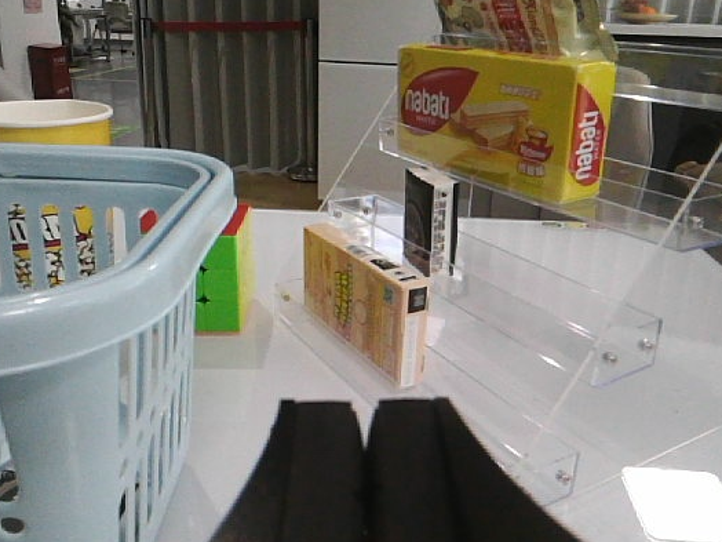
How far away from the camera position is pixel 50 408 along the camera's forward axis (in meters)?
0.219

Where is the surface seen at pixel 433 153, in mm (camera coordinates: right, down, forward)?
(60, -97, 561)

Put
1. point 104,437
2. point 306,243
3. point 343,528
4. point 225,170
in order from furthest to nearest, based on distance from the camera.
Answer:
point 306,243 > point 225,170 > point 104,437 > point 343,528

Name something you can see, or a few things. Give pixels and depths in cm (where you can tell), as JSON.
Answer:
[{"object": "clear rack", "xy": [578, 298]}, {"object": "basket", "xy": [55, 326], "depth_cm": 20.0}, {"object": "yellow Nabati box", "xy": [509, 109], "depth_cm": 47.7}]

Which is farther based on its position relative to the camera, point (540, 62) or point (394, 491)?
point (540, 62)

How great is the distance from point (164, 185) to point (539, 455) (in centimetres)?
28.7

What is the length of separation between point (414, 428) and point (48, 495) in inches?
7.50

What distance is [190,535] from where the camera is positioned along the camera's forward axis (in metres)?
0.368

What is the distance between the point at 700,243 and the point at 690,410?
0.168 metres

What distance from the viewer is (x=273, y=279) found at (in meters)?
0.701

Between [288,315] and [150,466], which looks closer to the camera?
[150,466]

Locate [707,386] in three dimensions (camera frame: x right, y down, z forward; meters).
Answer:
(0.267, 0.089, 0.532)

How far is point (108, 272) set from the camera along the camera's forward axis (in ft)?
0.733

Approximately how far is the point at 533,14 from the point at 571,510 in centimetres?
33.5

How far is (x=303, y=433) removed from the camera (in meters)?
0.102

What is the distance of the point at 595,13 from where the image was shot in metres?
0.482

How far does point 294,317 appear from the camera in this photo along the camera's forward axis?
24.06 inches

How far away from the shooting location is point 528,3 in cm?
48.9
